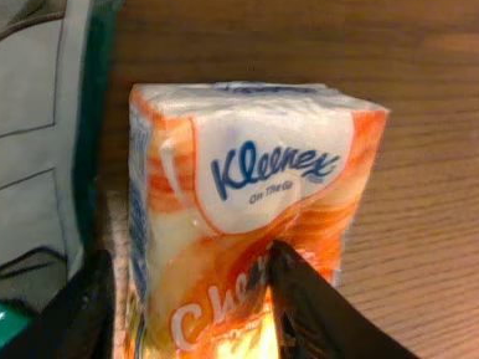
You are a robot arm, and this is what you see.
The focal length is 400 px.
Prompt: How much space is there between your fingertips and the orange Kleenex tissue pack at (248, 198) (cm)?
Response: About 3.3 cm straight-line.

